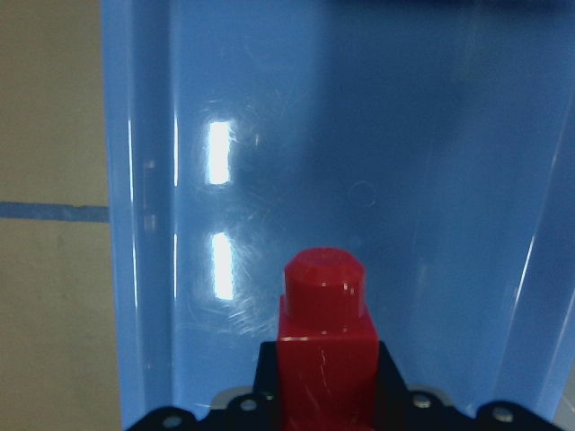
Operator: Pick the farther one: the tray floor near (405,180) or pixel (296,370).
Robot: the tray floor near (405,180)
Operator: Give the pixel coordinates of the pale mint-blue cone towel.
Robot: not in this picture
Operator: Where along the depth axis is pixel (417,62), counting from the camera? No need to be exact.
Robot: 0.22 m
Operator: How far are pixel (66,259) and pixel (21,85) from each other? No need to be exact.
Robot: 0.10 m
